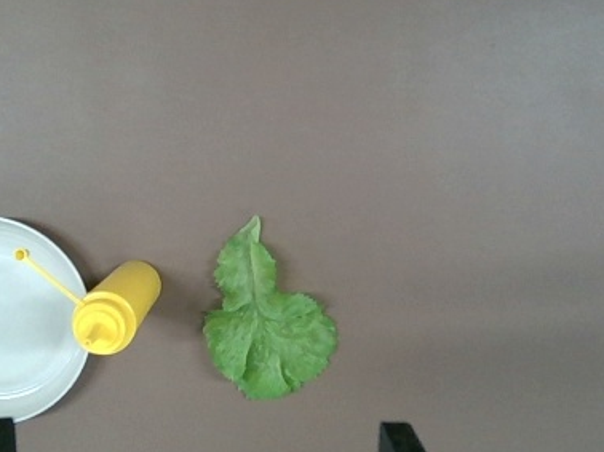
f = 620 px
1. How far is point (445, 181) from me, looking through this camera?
Approximately 59.1 cm.
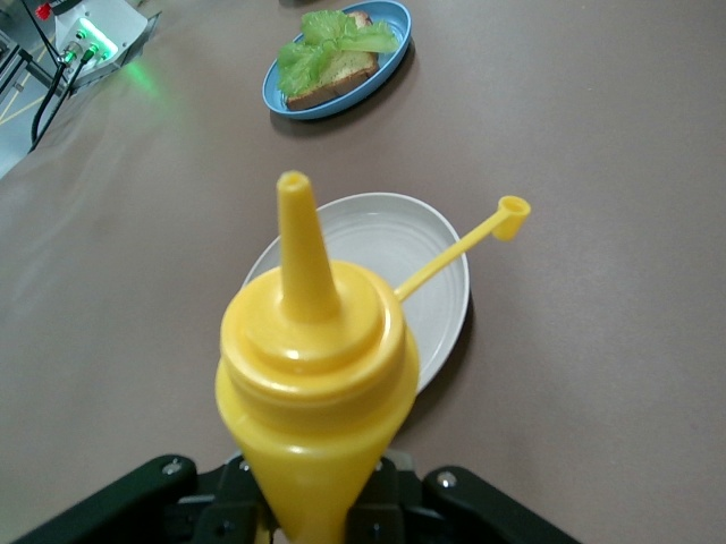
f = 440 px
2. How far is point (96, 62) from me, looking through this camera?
Approximately 96.5 cm.
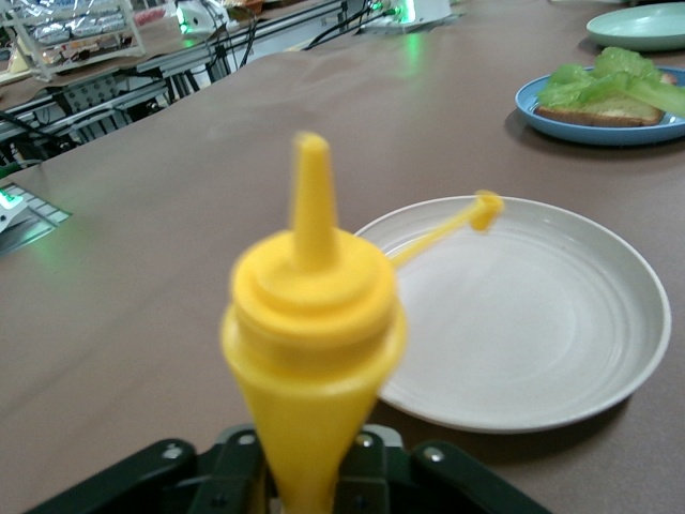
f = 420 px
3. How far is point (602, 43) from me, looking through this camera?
Approximately 64.4 cm.
